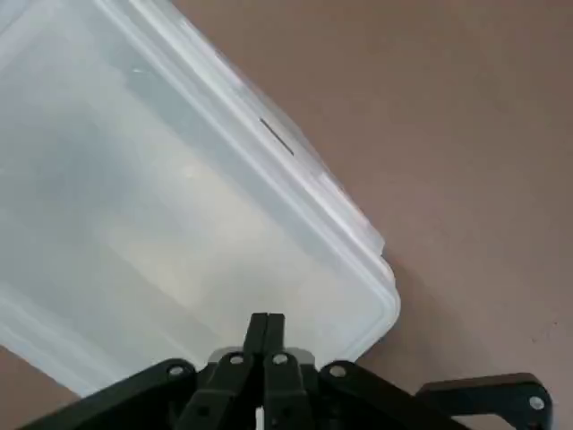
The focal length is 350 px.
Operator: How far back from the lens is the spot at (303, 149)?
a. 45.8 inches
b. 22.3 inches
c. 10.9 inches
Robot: c. 10.9 inches
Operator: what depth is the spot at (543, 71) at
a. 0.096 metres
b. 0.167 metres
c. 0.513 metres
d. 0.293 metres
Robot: d. 0.293 metres
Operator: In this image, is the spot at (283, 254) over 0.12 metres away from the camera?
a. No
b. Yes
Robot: b. Yes
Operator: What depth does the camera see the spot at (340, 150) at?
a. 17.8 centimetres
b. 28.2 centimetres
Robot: b. 28.2 centimetres
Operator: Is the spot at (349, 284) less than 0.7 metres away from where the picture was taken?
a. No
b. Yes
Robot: b. Yes
